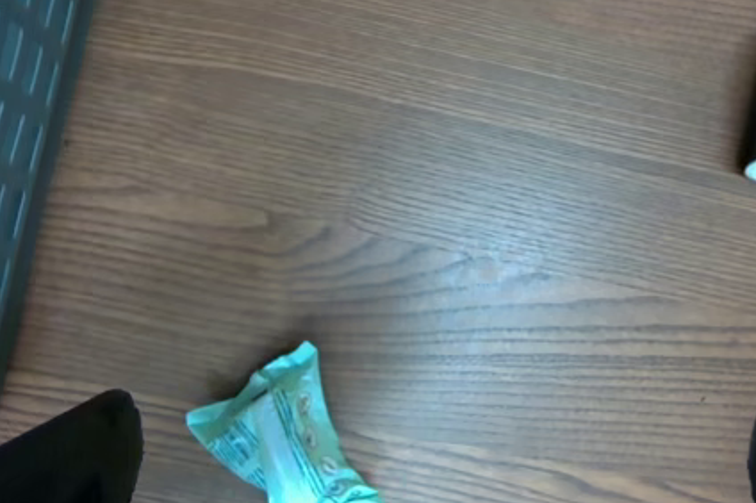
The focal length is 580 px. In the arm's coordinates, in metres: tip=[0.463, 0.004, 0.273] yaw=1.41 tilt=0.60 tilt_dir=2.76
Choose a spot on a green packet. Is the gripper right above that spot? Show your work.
Green packet: at (266, 432)
Going straight down, the gripper lands at: (370, 329)
Error right in the picture ~ -0.057 m
Error up in the picture ~ -0.053 m
Picture right, in the arm's axes = (cos(yaw), sin(yaw)) = (cos(1.41), sin(1.41)) = (0.160, 0.987)
Picture up, in the arm's axes = (-sin(yaw), cos(yaw)) = (-0.987, 0.160)
Move = error right * picture right + error up * picture up = -0.057 * (0.160, 0.987) + (-0.053) * (-0.987, 0.160) = (0.043, -0.065) m
Target = tip + move = (0.463, 0.004) + (0.043, -0.065) = (0.506, -0.061) m
Distance to move = sqrt(0.043**2 + (-0.065)**2) = 0.078 m
Lined up (within 0.02 m)? 0.078 >= 0.02, so no
